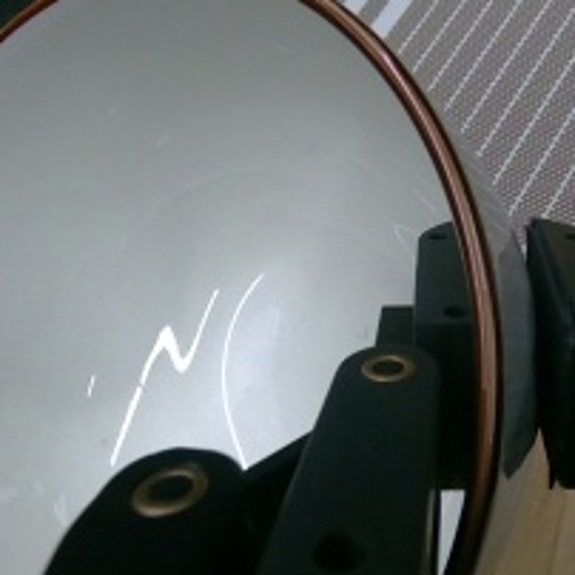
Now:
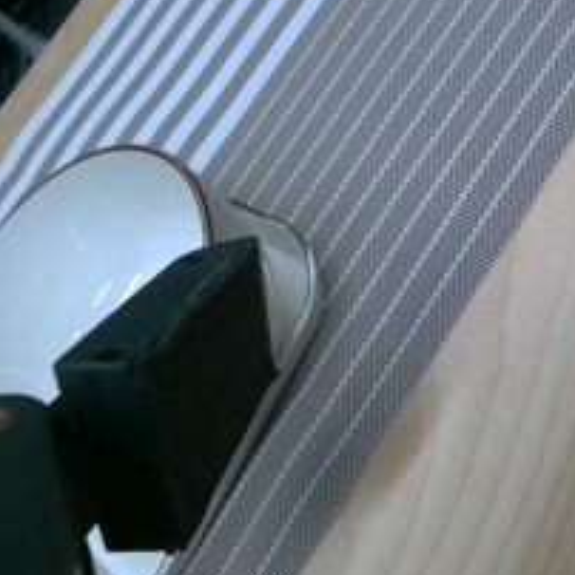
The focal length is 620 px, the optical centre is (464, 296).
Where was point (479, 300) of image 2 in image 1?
out of view
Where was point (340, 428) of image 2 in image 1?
hidden
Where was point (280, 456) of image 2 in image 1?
hidden
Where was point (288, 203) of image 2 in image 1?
hidden
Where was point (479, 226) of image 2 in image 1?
out of view
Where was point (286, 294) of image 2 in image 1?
hidden
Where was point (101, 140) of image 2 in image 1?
hidden
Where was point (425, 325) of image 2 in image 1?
hidden
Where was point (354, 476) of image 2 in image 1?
hidden
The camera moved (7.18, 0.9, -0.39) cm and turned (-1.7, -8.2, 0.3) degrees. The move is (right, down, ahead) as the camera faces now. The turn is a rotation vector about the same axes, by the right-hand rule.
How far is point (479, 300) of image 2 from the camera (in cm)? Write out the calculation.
Match in image 1: out of view, so can't triangulate
Estimated depth ≈ 21.2 cm
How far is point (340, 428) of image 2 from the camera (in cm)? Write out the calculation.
Match in image 1: hidden, so can't triangulate
Estimated depth ≈ 21.5 cm
